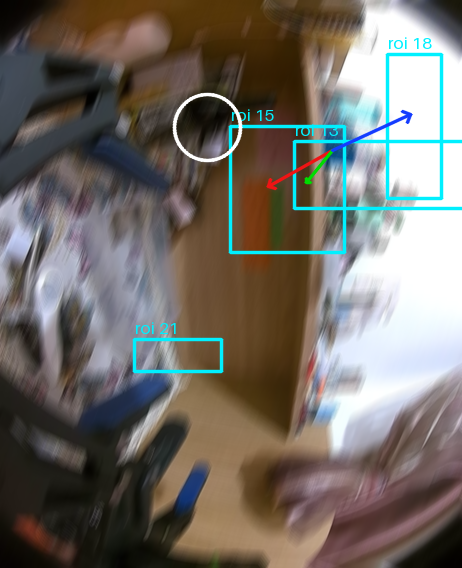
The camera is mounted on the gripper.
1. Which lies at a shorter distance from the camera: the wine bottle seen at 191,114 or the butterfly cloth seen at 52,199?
butterfly cloth
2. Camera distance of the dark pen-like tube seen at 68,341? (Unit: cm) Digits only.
22.8
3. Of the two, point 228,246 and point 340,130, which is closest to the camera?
point 340,130
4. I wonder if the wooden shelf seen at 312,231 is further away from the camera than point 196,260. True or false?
false
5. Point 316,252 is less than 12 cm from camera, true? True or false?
false
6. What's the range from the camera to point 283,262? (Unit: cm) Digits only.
48.9
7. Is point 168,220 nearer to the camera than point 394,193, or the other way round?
point 394,193
